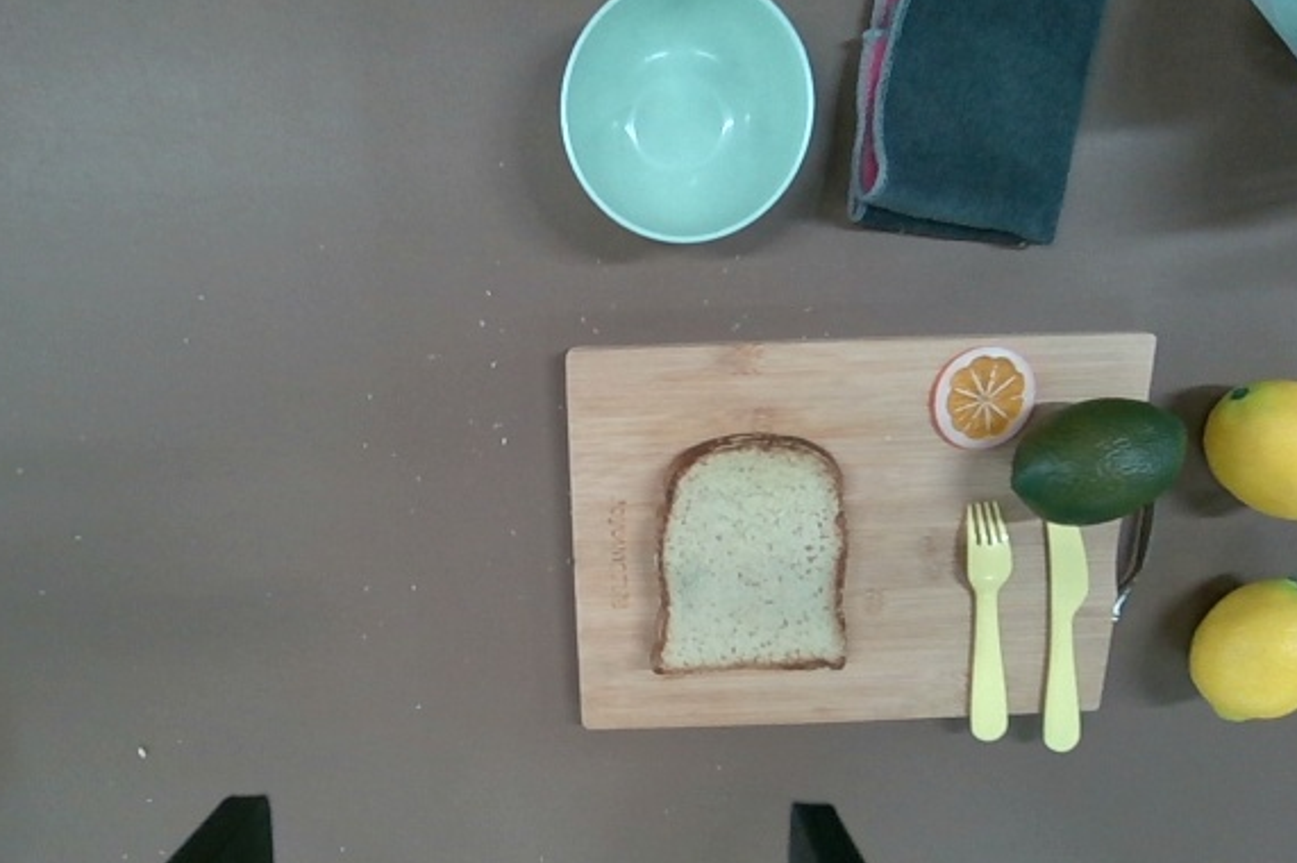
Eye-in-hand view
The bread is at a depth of 50.6 cm.
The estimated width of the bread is 11.1 cm.
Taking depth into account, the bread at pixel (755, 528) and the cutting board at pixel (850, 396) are 9.1 cm apart.
